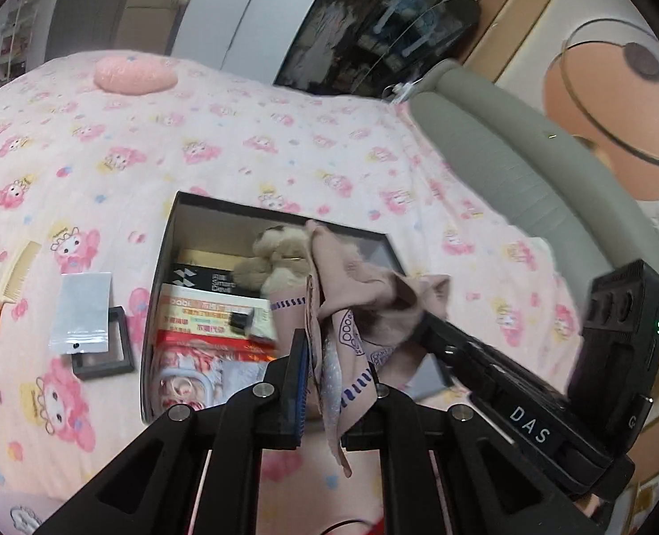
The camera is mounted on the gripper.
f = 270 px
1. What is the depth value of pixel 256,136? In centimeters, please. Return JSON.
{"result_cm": 59.7}
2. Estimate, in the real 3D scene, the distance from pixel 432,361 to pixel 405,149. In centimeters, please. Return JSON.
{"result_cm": 74.9}
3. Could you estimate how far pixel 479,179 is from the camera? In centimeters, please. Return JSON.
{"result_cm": 81.1}
